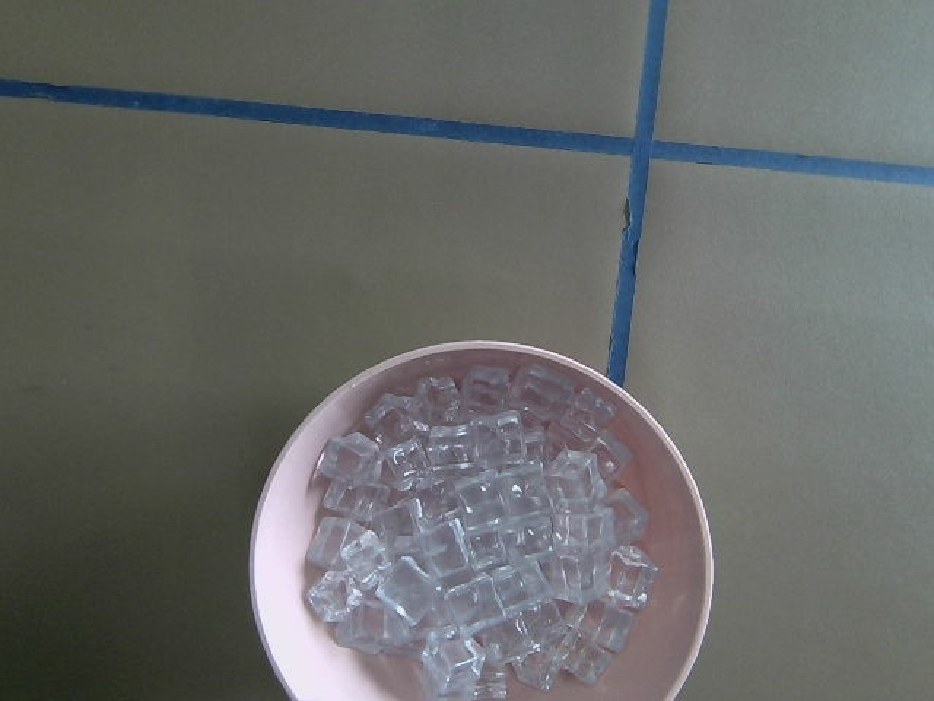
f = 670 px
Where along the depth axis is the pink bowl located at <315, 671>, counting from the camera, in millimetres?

320

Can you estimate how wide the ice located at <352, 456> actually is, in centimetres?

2.9

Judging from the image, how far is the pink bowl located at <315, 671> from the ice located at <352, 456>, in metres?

0.101

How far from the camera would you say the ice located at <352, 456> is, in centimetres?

33.9

